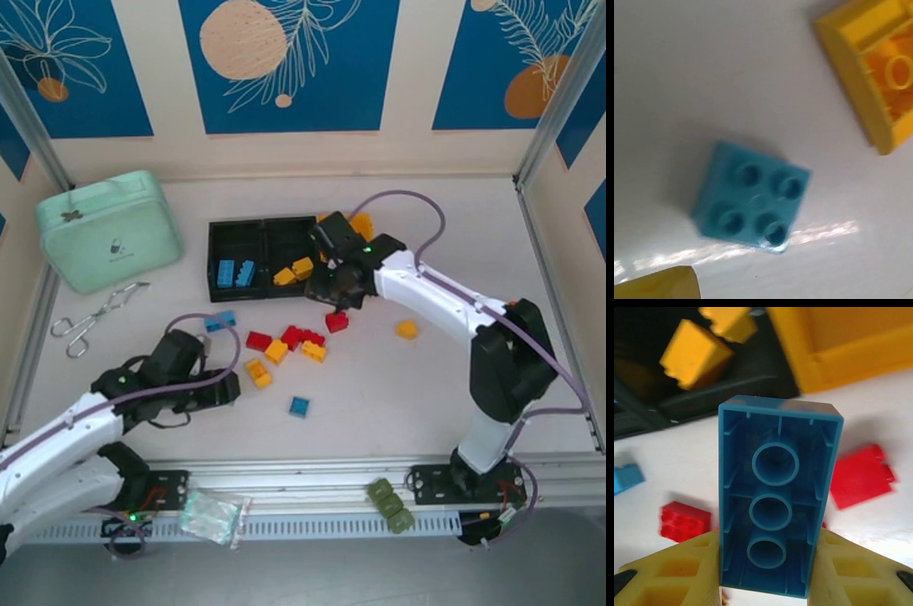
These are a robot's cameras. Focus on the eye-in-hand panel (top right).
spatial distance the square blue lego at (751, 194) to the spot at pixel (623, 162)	1.7 inches
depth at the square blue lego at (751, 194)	5.1 inches
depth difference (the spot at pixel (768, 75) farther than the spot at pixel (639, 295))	2.6 inches
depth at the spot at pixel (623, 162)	5.2 inches
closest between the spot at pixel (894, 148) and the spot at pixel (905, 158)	The spot at pixel (894, 148)
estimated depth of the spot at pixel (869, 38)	5.4 inches
